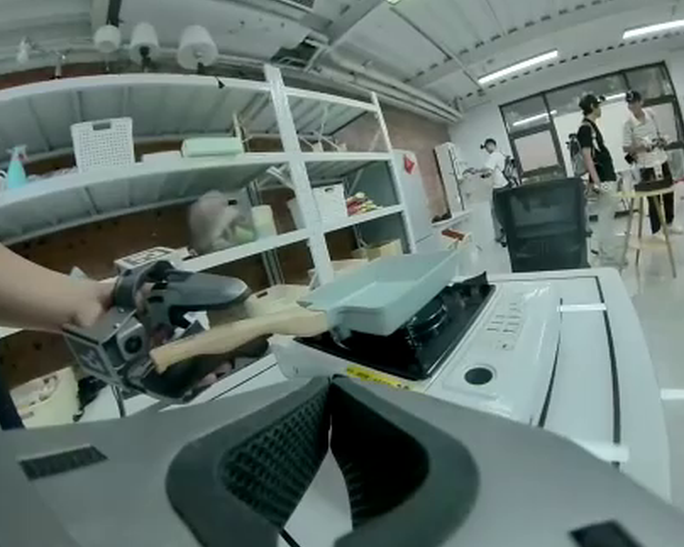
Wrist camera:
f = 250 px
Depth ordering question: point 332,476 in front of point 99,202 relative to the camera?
yes
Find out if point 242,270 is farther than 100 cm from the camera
yes
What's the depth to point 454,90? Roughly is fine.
377 cm
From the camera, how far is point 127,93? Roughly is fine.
76 cm
